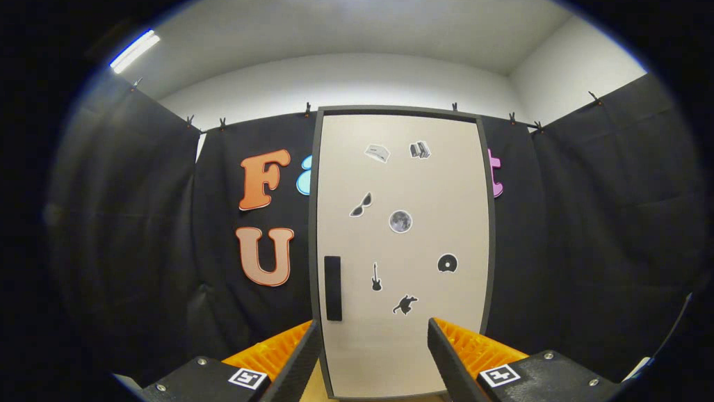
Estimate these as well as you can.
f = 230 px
distance camera to pixel 539,196: 38 in.
distance camera to pixel 533,264: 35 in.
distance camera to pixel 511,90: 51 in.
distance camera to pixel 229,124: 47 in.
distance camera to pixel 209,311: 32 in.
distance camera to pixel 525,161: 41 in.
